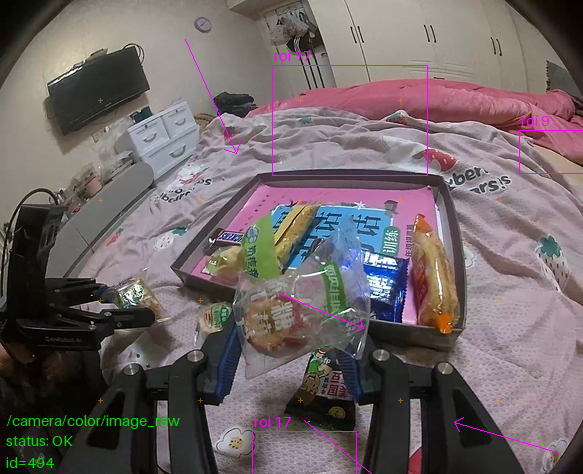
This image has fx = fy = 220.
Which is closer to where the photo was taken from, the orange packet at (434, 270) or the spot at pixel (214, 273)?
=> I'd say the orange packet at (434, 270).
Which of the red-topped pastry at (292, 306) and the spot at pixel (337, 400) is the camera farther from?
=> Looks like the spot at pixel (337, 400).
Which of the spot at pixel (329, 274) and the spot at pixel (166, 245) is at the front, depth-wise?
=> The spot at pixel (329, 274), by the look of it.
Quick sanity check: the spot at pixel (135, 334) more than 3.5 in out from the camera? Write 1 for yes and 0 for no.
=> 1
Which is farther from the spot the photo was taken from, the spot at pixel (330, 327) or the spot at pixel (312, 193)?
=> That would be the spot at pixel (312, 193).
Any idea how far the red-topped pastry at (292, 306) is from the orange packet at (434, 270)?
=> Somewhere around 4.5 in.
